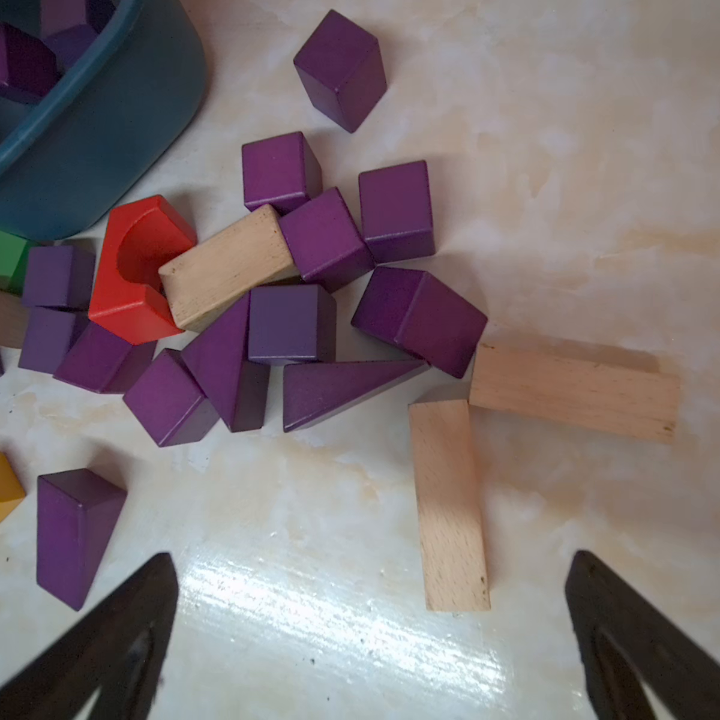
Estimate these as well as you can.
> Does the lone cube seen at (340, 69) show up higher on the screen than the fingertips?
Yes.
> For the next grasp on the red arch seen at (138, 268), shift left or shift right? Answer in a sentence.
Aligning the TCP with the red arch seen at (138, 268) requires a shift to the left.
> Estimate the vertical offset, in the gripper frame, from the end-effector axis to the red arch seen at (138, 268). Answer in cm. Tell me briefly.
Go 3 centimetres up.
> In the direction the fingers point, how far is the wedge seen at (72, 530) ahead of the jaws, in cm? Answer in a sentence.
In the gripper's forward direction, the gap from the tips to the wedge seen at (72, 530) measures 7 centimetres.
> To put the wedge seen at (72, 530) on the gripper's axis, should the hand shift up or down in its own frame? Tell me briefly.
It's down in the gripper's frame.
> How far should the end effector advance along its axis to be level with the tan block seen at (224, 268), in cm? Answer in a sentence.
The tan block seen at (224, 268) lies ahead of the gripper tips, along the gripper axis, by 11 centimetres.
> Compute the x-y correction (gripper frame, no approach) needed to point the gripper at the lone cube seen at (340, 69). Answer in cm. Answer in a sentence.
Move the gripper 1 centimetre to the left and 11 centimetres up.
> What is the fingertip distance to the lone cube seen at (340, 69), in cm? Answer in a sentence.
The lone cube seen at (340, 69) sits 19 centimetres from the gripper's fingertips.
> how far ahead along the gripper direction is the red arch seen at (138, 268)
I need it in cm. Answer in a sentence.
The red arch seen at (138, 268) lies ahead of the gripper tips, along the gripper axis, by 13 centimetres.
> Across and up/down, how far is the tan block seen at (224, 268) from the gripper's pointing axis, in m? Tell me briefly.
Shift 0.06 metres to the left and 0.04 metres up.
